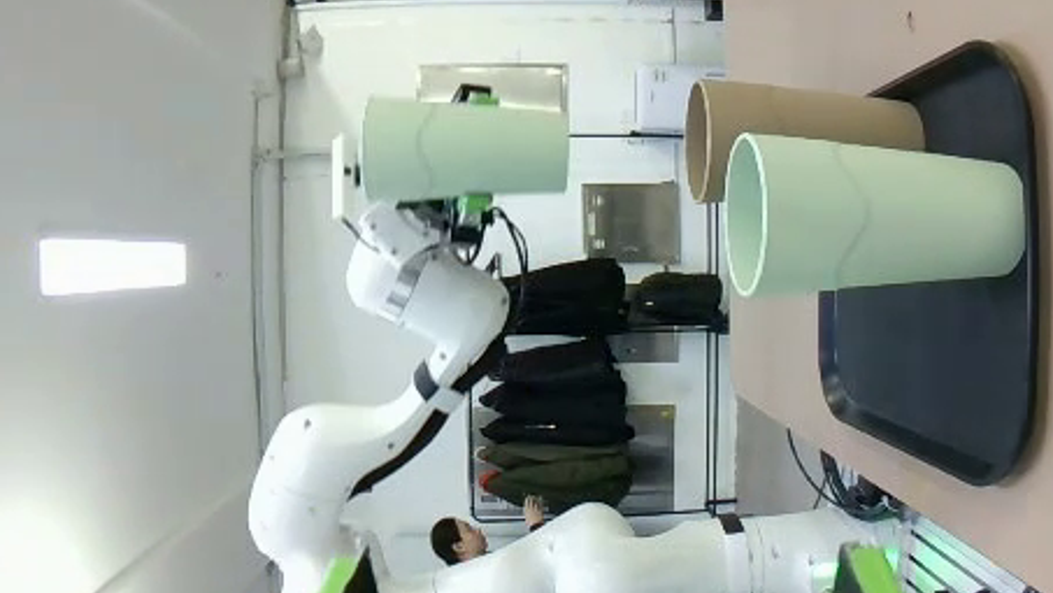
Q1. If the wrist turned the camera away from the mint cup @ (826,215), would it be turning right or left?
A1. Left.

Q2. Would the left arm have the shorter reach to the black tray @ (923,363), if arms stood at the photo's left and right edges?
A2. No.

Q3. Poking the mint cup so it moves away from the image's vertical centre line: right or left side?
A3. Left.

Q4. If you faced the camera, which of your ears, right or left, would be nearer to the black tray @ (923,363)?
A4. Left.

